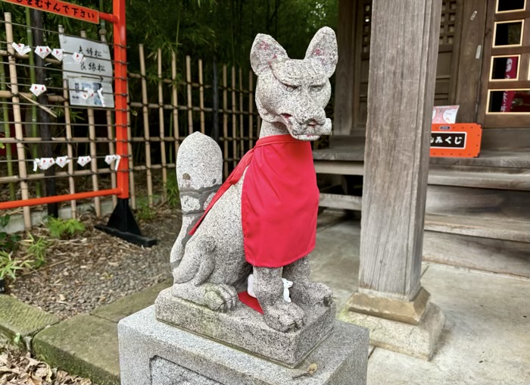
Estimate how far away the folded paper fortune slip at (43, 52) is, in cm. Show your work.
Endpoints: (34, 52), (51, 52)
Physical size ≈ 13.4 cm
Size in pixels = 51 − 34 = 17 px
Focal length ≈ 390 px
Distance from the camera = focal length × physical size ÷ size in pixels = 390 × 13.4 ÷ 17 = 307.4 cm
